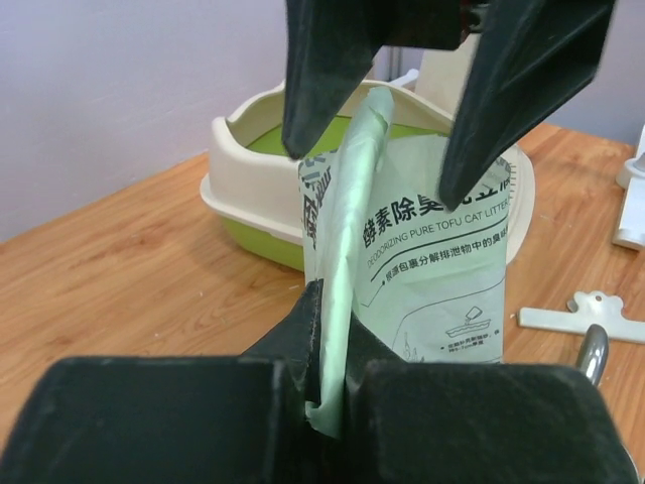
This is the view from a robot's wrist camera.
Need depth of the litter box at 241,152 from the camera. 0.39 meters
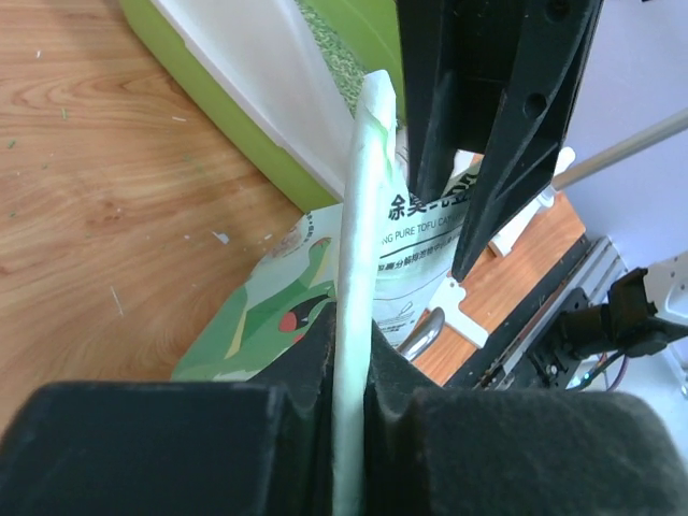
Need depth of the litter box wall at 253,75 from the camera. 0.30 meters
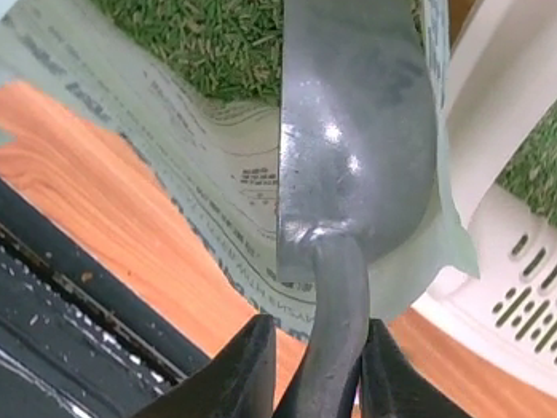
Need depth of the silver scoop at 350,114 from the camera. 0.14 meters
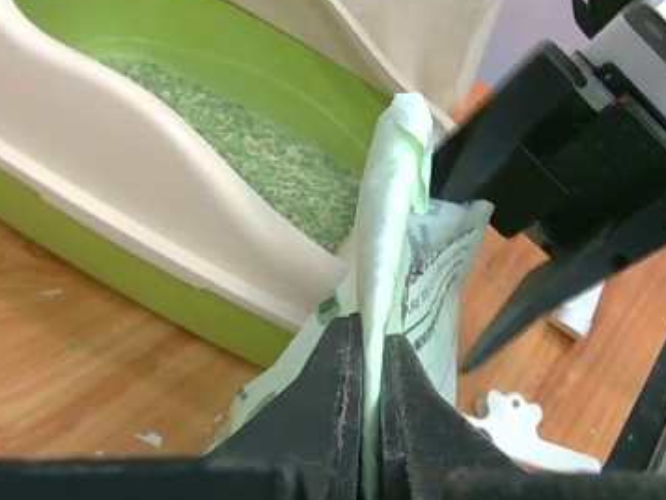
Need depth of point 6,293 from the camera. 0.44 meters
